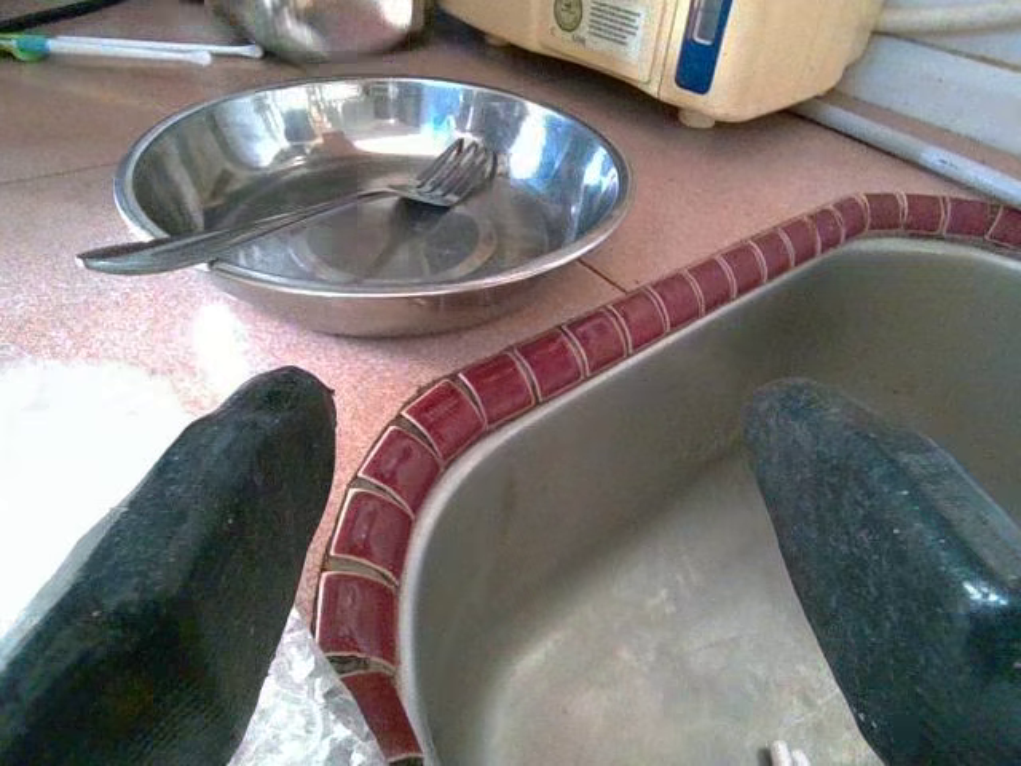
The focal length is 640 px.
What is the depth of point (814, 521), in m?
0.08
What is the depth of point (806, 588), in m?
0.08
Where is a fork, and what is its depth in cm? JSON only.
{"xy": [466, 166], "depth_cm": 26.5}
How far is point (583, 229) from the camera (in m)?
0.23
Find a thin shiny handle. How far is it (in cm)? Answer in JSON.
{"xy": [179, 251], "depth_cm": 18.0}
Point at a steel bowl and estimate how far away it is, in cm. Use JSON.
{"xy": [385, 267], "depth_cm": 23.0}
